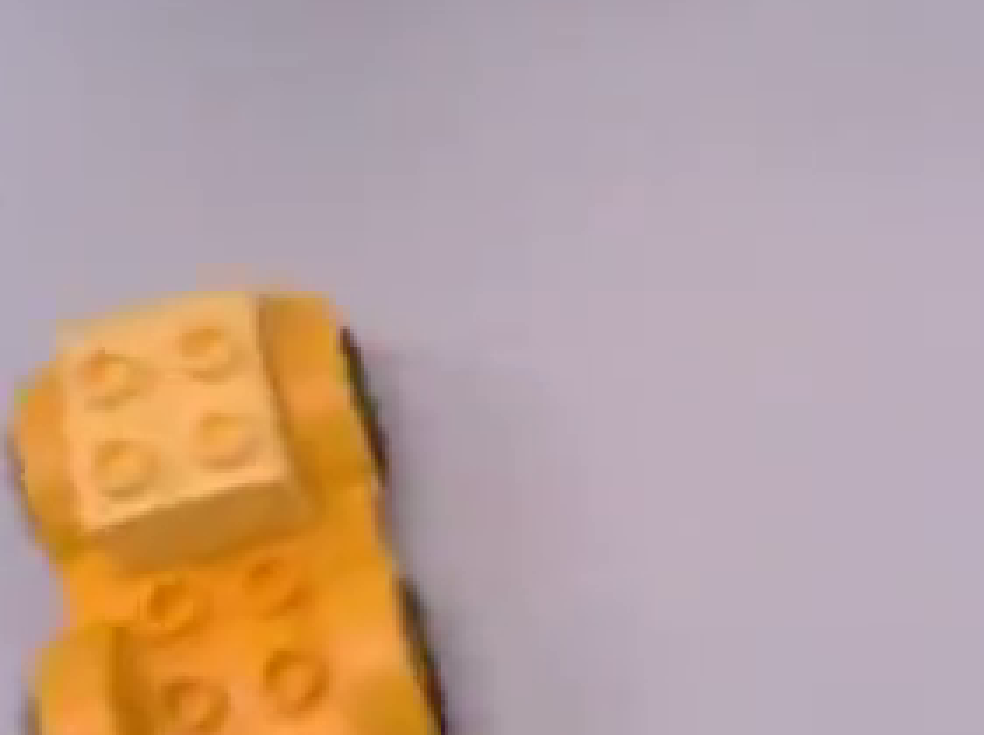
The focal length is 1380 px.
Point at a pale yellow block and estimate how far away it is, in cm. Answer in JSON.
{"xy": [187, 418], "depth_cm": 20.9}
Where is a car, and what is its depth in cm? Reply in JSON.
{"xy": [250, 684], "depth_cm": 20.7}
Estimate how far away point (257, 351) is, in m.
0.21
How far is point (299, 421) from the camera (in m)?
0.22
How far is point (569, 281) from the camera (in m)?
0.27
